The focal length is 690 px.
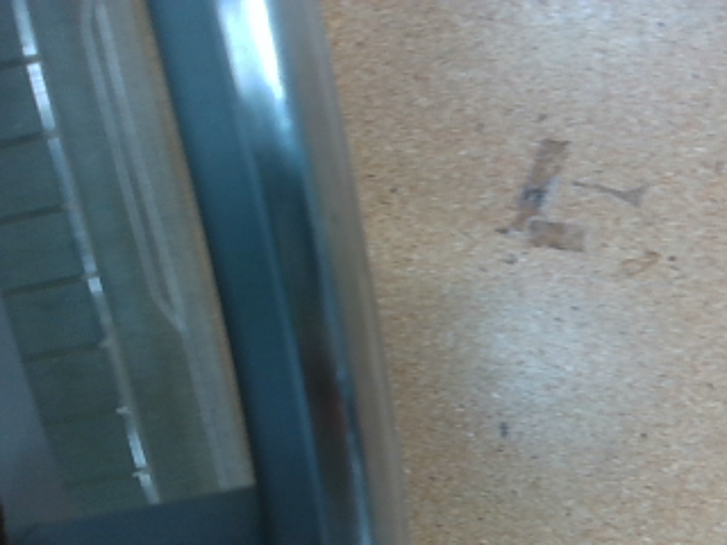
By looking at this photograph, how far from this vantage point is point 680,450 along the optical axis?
301 mm

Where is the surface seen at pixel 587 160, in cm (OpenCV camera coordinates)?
(8.6, -4.5, 28.3)

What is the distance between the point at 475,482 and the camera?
1.035ft

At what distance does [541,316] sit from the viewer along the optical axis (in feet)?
0.975

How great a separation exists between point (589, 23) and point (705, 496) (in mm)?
205

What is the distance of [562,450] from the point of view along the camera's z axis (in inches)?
12.10

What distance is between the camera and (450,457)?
0.315 m

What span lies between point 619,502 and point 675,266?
0.108 meters

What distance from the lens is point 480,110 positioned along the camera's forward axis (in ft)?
0.933

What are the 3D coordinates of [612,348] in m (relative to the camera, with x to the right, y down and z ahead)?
(0.100, 0.033, 0.296)

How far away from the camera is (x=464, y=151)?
288mm

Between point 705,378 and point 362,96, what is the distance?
186 millimetres

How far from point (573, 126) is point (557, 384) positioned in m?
0.110

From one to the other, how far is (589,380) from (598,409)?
0.046 ft

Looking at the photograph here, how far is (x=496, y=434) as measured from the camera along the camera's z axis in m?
0.310

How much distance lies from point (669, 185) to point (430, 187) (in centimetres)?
9.5

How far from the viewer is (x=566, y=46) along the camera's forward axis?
276 mm

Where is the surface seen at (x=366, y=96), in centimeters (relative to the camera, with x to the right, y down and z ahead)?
(-0.4, -7.3, 28.9)
